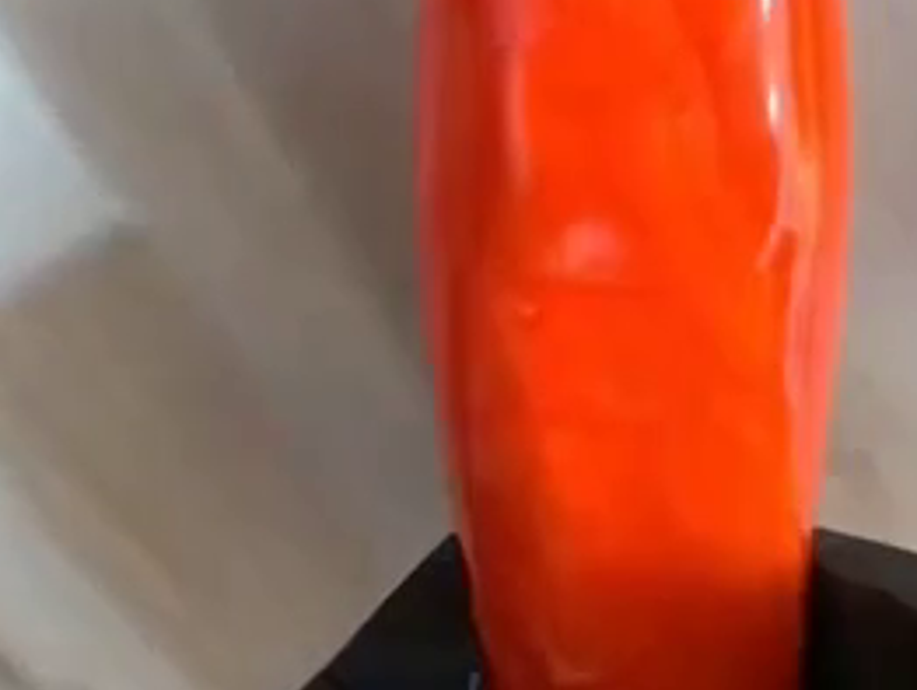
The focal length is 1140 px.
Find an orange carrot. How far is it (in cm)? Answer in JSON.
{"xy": [621, 204], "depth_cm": 7.1}
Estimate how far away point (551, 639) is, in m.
0.08
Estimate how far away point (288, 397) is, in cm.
11.7
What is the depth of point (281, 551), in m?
0.13
